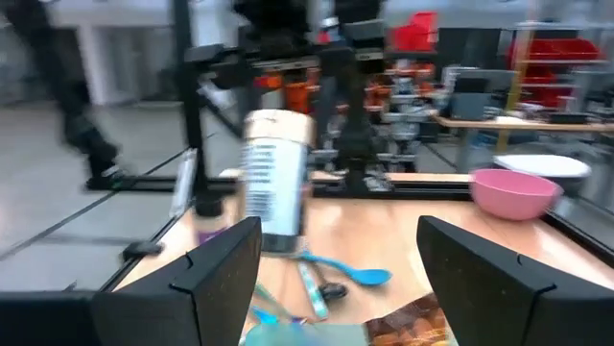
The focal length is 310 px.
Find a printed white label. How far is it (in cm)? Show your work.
Location: (273, 157)
Endpoints: (266, 233), (276, 138)
Size in pixels = sqrt((276 - 266)**2 + (233 - 138)**2) = 96 px
True size ~ 6.5 cm
Distance from the camera = focal length * true size / size in pixels = 310 * 6.5 / 96 = 21.0 cm
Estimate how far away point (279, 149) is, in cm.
21.9
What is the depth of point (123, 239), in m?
2.062
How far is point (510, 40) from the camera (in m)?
4.474
